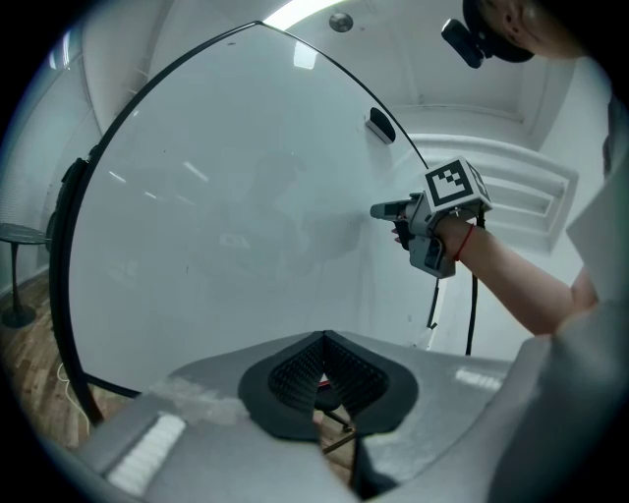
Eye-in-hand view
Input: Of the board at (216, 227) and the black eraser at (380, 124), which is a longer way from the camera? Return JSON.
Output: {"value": "black eraser"}
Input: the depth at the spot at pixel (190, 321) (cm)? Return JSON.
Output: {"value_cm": 15.4}
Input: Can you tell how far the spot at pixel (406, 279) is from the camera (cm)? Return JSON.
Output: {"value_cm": 45.6}
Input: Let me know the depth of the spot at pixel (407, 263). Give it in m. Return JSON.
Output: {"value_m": 0.454}
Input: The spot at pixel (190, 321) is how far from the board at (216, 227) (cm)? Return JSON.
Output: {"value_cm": 13.5}
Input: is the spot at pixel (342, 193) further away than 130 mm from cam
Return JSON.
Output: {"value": true}
